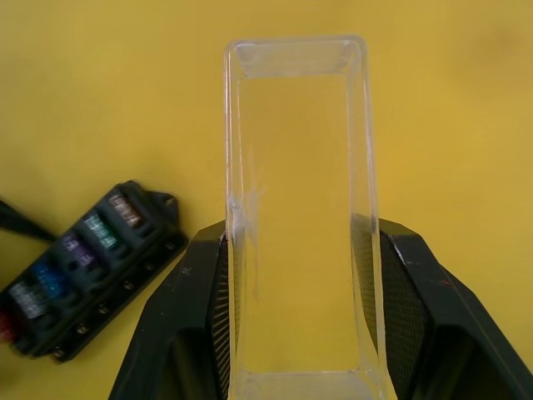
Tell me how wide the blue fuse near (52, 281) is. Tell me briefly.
Just about 0.4 inches.

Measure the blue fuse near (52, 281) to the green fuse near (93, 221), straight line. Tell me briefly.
Around 1.4 inches.

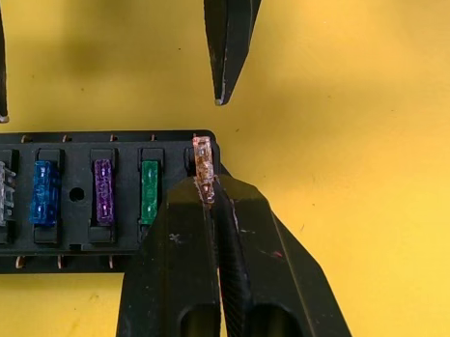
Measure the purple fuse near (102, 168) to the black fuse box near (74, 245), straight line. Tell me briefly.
Around 1.0 inches.

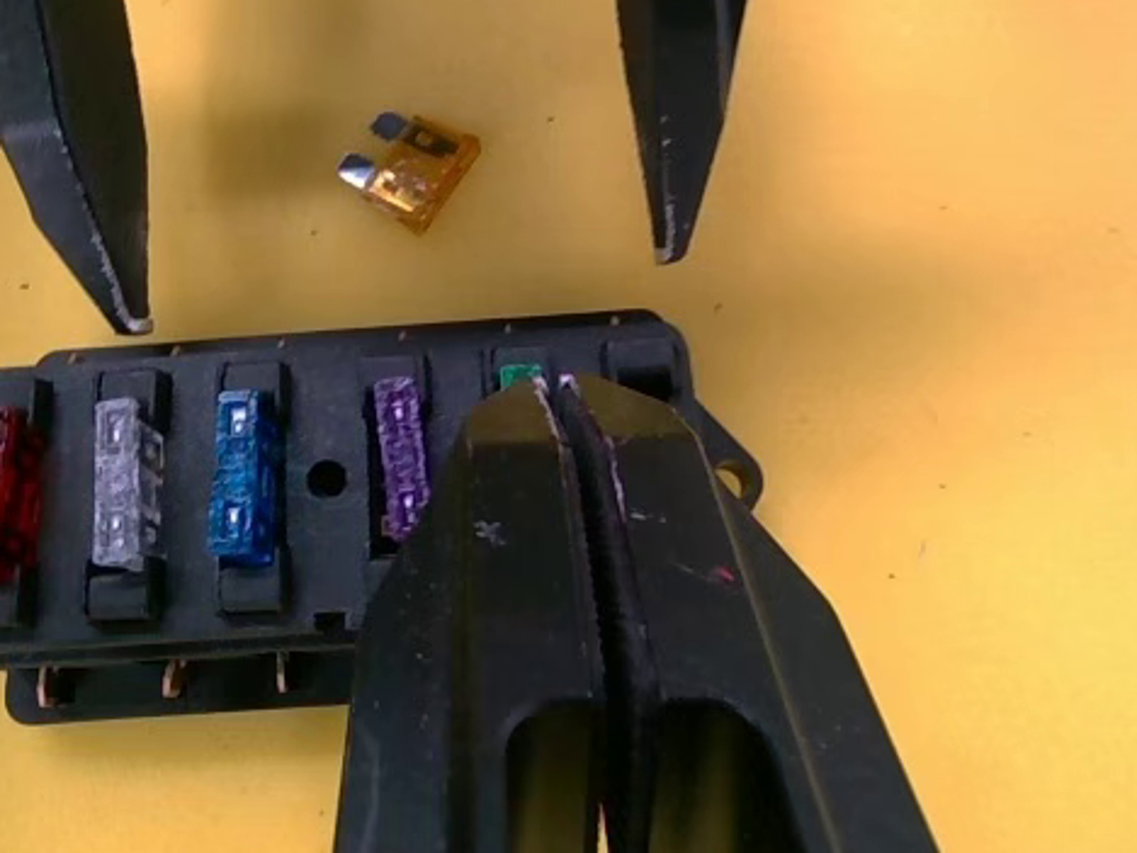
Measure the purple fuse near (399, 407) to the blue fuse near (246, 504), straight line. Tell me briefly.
Around 0.9 inches.

